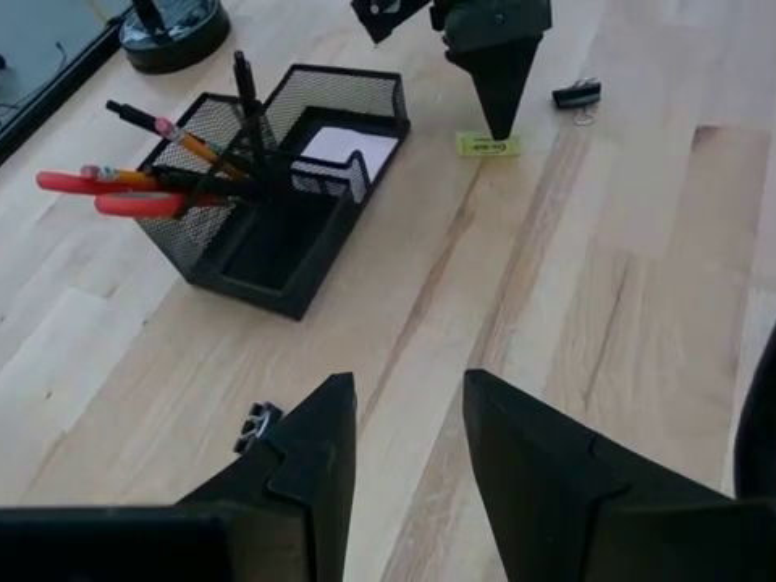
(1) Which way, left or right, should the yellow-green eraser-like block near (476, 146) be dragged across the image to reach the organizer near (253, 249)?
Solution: left
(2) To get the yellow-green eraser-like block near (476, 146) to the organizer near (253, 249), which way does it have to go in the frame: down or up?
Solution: down
